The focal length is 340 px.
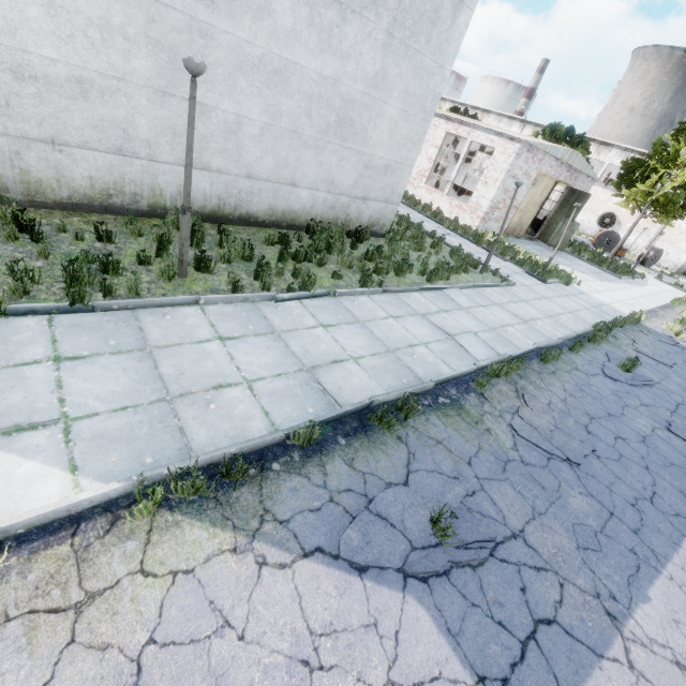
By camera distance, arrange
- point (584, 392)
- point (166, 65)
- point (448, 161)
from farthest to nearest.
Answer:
point (448, 161), point (584, 392), point (166, 65)

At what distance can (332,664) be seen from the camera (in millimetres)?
2680

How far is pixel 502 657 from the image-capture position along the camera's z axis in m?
3.07

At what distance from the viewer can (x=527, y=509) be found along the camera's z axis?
454cm

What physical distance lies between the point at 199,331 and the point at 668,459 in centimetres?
898

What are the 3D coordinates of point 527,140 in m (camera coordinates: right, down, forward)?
(9.58, -10.47, 17.77)

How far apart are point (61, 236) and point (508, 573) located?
8.73m

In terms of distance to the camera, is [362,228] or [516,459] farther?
[362,228]

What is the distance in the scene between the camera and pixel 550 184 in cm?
2228

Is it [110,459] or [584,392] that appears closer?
[110,459]

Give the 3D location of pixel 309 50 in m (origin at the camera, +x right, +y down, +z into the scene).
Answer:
(-0.78, -6.74, 7.92)

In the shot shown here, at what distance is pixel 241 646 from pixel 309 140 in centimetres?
1016

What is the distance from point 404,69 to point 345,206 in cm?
391

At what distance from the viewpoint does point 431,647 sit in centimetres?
296

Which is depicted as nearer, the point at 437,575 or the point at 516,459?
the point at 437,575

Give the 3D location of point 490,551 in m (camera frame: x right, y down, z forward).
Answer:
(1.67, 2.36, 3.88)

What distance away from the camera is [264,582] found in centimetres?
297

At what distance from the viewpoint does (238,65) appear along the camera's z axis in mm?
7336

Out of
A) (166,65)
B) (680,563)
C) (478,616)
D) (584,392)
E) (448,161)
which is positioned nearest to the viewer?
(478,616)

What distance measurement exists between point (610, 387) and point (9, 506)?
11.0 meters

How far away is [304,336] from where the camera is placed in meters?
6.19

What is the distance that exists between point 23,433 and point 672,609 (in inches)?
289

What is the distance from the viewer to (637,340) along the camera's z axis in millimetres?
12391
